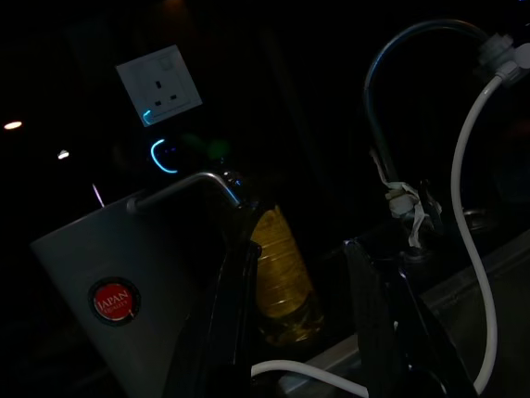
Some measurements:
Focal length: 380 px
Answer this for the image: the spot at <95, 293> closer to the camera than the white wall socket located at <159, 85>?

yes

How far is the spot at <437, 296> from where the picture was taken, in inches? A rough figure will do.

I'd estimate 18 in.

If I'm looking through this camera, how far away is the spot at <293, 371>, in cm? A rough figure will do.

I'd estimate 41 cm.

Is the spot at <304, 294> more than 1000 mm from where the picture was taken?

no

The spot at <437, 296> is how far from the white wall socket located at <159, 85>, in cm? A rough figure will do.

About 44 cm apart.

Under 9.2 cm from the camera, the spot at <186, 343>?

yes

